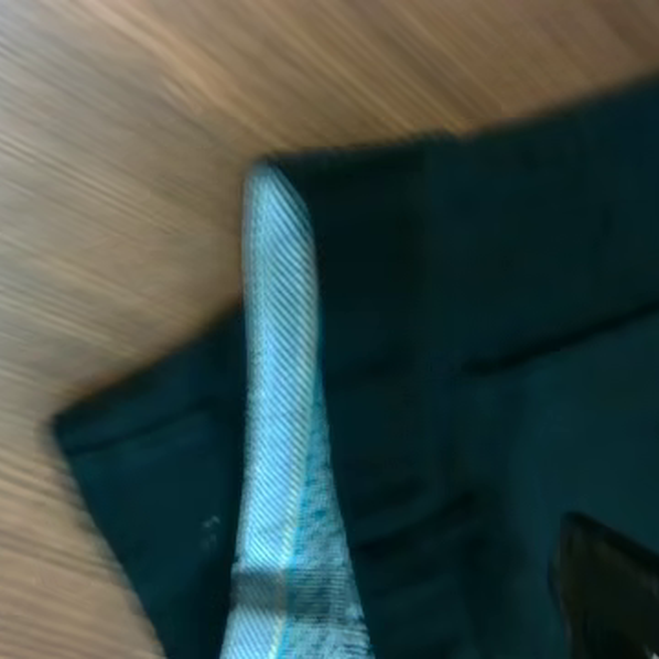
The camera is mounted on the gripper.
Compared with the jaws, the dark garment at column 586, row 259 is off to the right.
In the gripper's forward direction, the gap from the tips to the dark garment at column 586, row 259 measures 145 millimeters.
